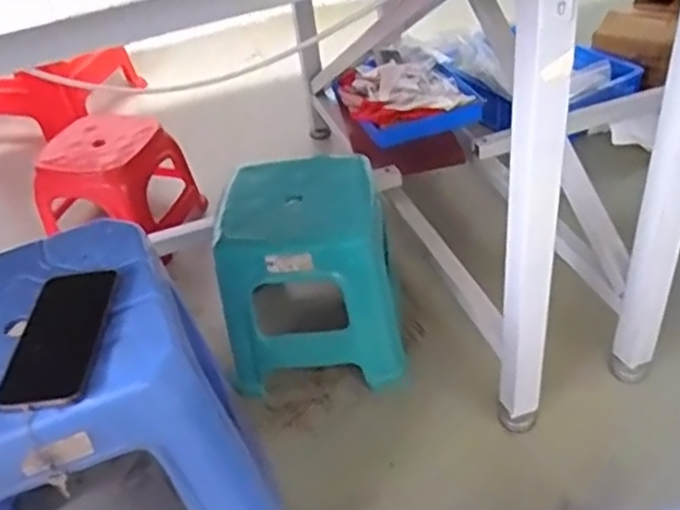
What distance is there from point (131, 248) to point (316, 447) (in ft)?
1.526

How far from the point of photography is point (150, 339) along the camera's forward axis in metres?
0.609

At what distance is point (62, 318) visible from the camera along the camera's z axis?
659 millimetres

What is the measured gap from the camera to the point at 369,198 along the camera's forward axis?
3.351ft

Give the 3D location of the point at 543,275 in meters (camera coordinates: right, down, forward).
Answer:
(0.243, 0.025, 0.834)

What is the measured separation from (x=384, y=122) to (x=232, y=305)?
0.480 m

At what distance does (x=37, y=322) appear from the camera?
65.0 centimetres

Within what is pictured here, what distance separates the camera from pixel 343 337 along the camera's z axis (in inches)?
40.93

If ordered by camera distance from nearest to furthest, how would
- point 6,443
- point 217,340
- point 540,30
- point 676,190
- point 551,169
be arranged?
point 6,443, point 540,30, point 551,169, point 676,190, point 217,340

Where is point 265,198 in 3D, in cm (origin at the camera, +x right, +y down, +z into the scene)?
(-10.9, -8.3, 102.1)

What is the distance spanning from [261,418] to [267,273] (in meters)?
0.255

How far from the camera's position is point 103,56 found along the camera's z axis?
1813 millimetres

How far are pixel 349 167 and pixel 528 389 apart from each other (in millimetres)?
422

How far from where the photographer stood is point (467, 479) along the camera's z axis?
909mm

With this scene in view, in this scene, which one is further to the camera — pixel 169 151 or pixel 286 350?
pixel 169 151

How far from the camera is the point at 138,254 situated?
29.07 inches

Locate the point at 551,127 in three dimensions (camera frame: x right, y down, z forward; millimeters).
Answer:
(211, -128, 699)

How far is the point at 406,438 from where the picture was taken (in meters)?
0.996

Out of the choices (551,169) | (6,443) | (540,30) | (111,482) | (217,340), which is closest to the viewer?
(6,443)

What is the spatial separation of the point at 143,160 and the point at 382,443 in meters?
0.706

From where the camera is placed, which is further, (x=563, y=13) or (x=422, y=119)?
(x=422, y=119)

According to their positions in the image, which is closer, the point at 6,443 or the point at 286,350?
the point at 6,443

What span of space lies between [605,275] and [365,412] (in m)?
0.405
